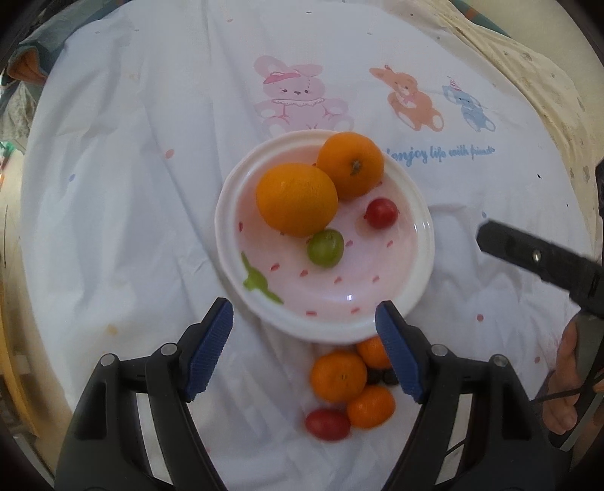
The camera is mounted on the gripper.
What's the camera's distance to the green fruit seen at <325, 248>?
about 18.4 centimeters
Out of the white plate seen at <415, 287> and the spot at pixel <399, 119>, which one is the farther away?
the spot at pixel <399, 119>
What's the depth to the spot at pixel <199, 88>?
about 21.3 centimeters
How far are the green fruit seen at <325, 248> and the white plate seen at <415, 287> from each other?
about 8.9 centimeters
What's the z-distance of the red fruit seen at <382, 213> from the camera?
about 20.1 centimeters
